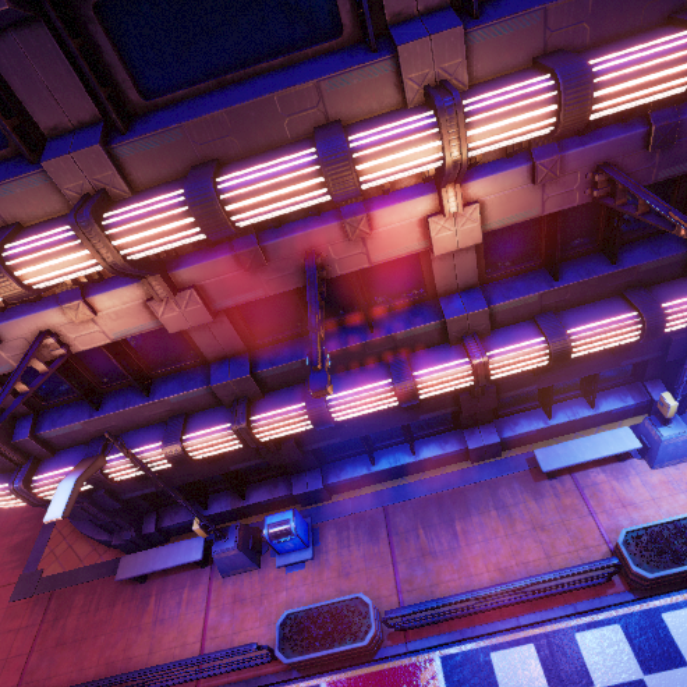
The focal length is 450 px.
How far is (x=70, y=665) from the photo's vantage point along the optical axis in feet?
38.4

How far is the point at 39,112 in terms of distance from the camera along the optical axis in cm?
647

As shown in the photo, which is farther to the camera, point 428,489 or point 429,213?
point 428,489

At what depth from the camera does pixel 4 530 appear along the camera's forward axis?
15.8 metres

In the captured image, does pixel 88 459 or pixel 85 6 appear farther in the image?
pixel 88 459

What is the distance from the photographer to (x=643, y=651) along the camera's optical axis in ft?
27.7

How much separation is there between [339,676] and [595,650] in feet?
18.0

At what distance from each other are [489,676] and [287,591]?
5.07 meters

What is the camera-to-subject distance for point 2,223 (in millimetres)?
7019

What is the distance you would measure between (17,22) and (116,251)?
282 cm

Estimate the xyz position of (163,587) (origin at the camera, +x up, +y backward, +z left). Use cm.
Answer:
(-669, -1246, 487)

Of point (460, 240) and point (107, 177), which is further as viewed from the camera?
point (460, 240)

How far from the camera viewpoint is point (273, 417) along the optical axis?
9.31m

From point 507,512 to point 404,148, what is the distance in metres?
9.23

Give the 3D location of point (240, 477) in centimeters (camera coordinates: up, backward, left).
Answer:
(-381, -1280, 287)

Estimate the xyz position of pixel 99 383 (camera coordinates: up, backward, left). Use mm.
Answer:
(-897, -10117, 5277)

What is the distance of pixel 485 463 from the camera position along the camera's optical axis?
39.8 feet

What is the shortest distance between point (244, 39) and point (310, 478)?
10.1 m

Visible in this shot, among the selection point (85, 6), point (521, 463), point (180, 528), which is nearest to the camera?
point (85, 6)

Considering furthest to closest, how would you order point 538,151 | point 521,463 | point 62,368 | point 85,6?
point 521,463 > point 62,368 > point 538,151 > point 85,6

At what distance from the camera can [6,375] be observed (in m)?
9.67

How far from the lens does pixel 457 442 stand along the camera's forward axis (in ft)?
39.6

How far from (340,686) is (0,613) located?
10.5m
